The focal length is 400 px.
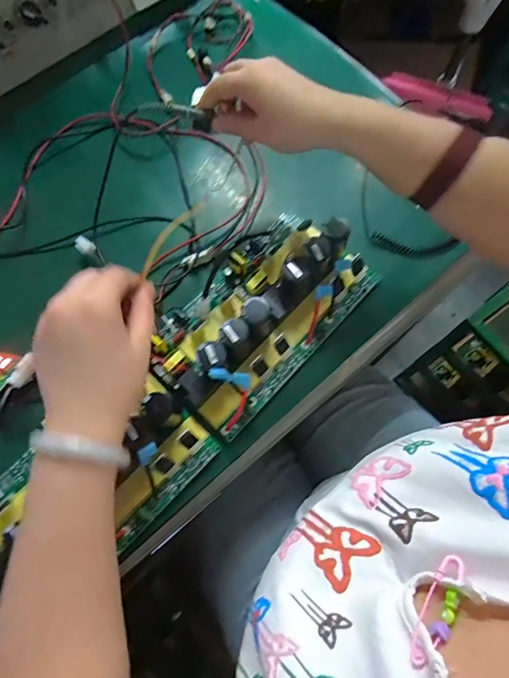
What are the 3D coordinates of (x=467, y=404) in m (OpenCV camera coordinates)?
(0.468, 0.144, 0.891)

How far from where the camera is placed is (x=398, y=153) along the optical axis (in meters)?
0.313

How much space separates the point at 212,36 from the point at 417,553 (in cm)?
64.7

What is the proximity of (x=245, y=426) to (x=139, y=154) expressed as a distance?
1.221 ft

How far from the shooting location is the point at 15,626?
0.232 metres

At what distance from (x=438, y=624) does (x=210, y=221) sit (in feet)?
1.415

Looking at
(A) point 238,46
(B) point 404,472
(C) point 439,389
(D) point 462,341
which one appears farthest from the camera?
(C) point 439,389

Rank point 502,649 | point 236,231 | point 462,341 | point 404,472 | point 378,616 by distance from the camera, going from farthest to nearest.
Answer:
point 462,341 → point 236,231 → point 404,472 → point 378,616 → point 502,649

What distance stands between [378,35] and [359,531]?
133.0 cm

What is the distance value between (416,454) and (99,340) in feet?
0.771

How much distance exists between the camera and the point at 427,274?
0.456m

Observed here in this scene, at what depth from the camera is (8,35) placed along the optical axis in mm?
477

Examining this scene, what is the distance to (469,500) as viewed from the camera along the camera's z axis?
24.9cm

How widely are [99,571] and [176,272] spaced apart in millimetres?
304

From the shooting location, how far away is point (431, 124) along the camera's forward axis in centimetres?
30.0

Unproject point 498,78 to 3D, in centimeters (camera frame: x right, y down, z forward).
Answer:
(70.0, -74.9, 116.3)

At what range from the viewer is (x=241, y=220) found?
0.490 m

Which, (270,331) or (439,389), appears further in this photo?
(439,389)

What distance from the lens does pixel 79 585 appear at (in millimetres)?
238

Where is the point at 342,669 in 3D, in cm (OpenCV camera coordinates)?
(4.6, 17.4, 21.3)

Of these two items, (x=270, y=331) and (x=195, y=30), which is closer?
(x=270, y=331)

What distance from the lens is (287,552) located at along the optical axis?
28.5cm

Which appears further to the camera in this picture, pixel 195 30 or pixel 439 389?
pixel 439 389
